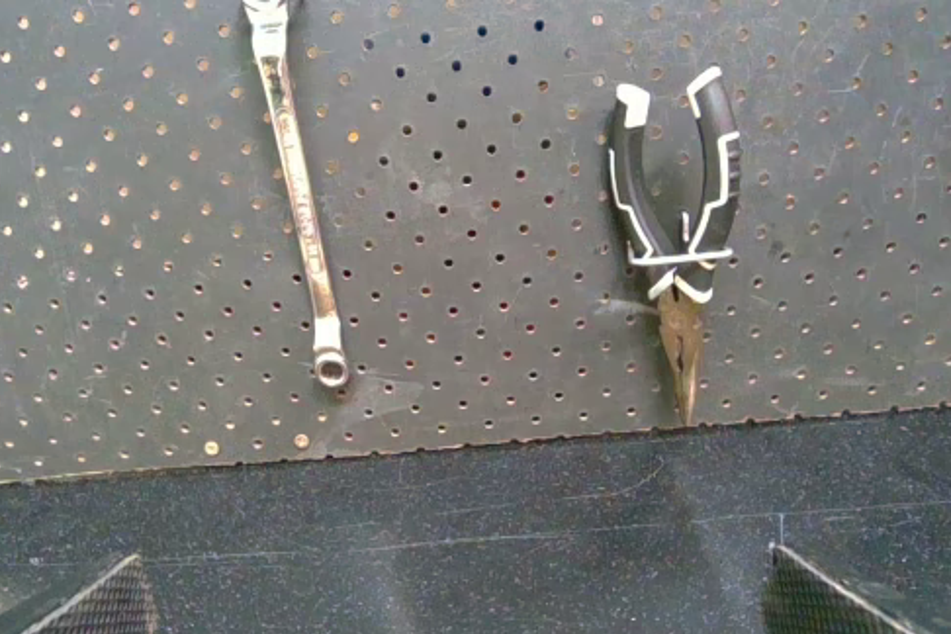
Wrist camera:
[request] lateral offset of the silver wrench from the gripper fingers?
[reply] 0.073 m to the left
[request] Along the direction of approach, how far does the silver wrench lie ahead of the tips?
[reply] roughly 0.221 m
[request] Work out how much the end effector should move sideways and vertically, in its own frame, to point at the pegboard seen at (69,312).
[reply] 0.212 m to the left and 0.055 m down
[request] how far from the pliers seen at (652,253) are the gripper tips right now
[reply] roughly 0.250 m
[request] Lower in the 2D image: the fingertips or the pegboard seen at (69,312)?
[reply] the fingertips
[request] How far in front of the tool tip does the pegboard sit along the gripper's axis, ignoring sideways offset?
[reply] roughly 0.225 m
